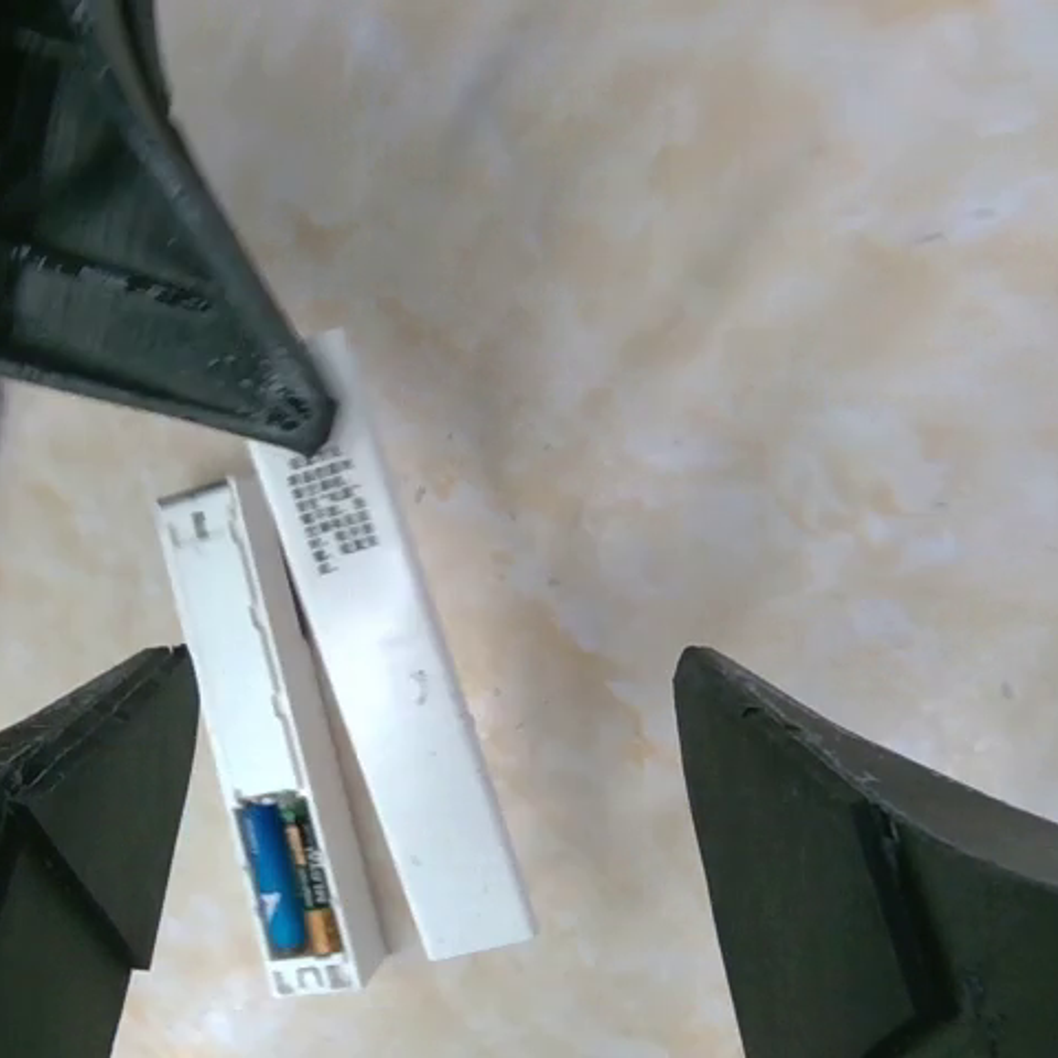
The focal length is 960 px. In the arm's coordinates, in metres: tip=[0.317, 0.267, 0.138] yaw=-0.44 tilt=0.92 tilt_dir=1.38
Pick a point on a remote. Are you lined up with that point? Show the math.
Remote: at (391, 706)
Going straight down, the gripper lands at: (575, 615)
Error right in the image ≈ -0.031 m
Error up in the image ≈ -0.018 m
Image right, in the arm's axes = (cos(yaw), sin(yaw)) = (cos(-0.44), sin(-0.44)) = (0.905, -0.426)
Image up, in the arm's axes = (-sin(yaw), cos(yaw)) = (0.426, 0.905)
Move = error right × image right + error up × image up = -0.031 × (0.905, -0.426) + (-0.018) × (0.426, 0.905) = (-0.036, -0.003) m
Goal = tip + move = (0.317, 0.267) + (-0.036, -0.003) = (0.281, 0.264) m
Length of the move = √((-0.036)² + (-0.003)²) = 0.036 m
Lined up (within 0.02 m)? 0.036 ≥ 0.02, so no
